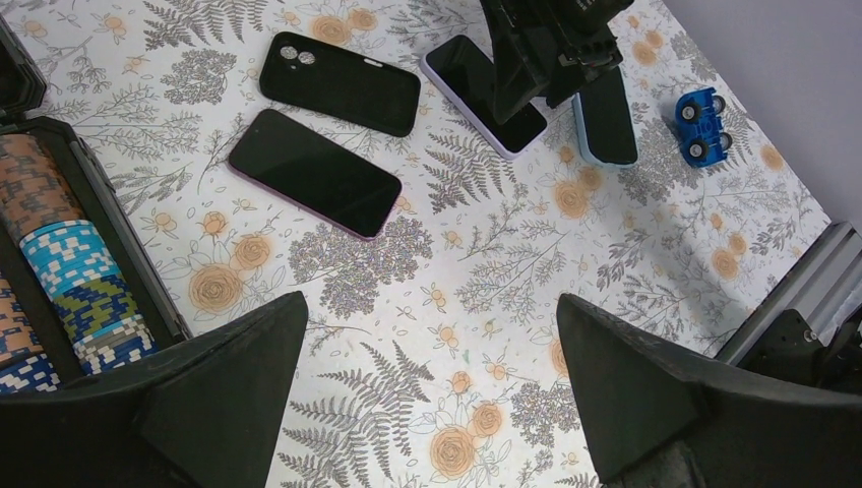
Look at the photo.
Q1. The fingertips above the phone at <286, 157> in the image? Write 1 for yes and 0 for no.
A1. 0.

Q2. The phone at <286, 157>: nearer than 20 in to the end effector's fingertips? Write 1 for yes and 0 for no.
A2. 1

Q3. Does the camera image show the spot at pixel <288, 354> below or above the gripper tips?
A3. In the camera image, the spot at pixel <288, 354> is below the gripper tips.

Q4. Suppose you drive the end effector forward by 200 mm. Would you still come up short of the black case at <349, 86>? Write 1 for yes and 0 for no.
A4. 1

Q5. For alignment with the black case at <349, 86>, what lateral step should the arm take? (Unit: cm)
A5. Around 8.2 cm to the left.

